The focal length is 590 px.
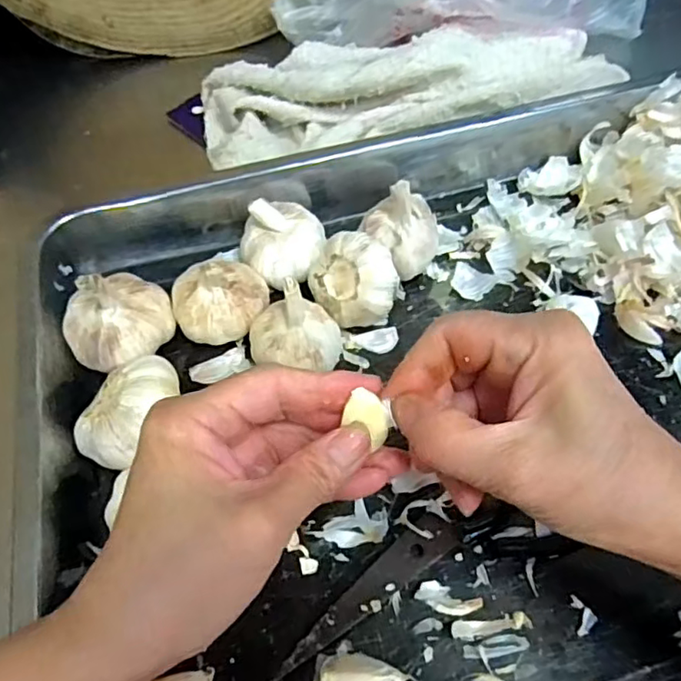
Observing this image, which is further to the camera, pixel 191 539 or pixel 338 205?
pixel 338 205

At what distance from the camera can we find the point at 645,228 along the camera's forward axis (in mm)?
375

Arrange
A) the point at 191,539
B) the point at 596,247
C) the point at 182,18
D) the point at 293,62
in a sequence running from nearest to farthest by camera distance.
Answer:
the point at 191,539 → the point at 596,247 → the point at 293,62 → the point at 182,18

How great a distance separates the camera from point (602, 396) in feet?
0.65

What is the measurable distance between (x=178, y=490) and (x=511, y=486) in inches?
4.36

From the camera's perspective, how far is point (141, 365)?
0.32m

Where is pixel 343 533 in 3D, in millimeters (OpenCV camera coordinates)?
(1, 102, 309)

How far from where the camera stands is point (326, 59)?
47.8 cm

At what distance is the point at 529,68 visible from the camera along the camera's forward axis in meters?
0.47

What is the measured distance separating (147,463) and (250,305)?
6.76 inches

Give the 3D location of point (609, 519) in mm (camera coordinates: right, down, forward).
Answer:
(89, 59, 191)

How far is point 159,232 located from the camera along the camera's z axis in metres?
0.42

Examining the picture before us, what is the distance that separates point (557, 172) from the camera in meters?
0.43

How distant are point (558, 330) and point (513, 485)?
0.181ft

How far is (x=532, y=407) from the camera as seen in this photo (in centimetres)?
20.4

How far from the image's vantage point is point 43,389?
32.3cm

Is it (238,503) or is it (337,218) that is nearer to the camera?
(238,503)

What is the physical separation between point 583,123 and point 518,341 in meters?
0.30

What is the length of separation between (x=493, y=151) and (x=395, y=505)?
303 mm

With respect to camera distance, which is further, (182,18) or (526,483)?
(182,18)

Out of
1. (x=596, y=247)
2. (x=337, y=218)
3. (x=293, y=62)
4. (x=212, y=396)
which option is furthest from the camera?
(x=293, y=62)

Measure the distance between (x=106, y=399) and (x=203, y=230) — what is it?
6.34 inches

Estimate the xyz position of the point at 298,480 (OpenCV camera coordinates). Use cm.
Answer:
(-1.5, 5.0, 20.9)
